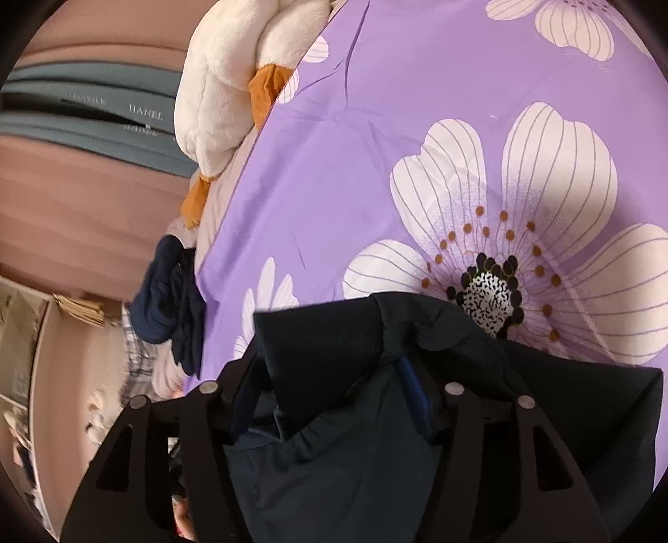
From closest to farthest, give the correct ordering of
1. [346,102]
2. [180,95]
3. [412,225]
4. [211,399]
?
[211,399]
[412,225]
[346,102]
[180,95]

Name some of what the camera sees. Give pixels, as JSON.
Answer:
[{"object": "bunched dark navy garment", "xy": [334, 450]}]

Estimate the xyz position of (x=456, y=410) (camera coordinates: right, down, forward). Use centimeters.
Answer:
(3.8, 4.3, 6.4)

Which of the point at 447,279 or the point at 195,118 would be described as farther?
the point at 195,118

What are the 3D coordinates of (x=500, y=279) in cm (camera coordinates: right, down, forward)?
(8.7, 0.3, 11.4)

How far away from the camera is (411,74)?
18.3 cm

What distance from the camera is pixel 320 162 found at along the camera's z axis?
286 millimetres

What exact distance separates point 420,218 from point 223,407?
0.516 ft

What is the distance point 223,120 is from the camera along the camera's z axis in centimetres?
38.7

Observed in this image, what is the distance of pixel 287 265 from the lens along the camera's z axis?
0.994 feet

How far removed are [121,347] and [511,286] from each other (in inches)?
72.20

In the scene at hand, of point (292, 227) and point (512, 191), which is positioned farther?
point (292, 227)

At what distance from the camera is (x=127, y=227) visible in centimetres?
100.1

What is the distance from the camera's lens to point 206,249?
0.456 m

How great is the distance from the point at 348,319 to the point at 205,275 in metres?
0.460

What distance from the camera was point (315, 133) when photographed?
30.3 centimetres

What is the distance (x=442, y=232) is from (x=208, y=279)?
46.2 centimetres

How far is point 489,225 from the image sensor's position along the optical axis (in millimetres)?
123
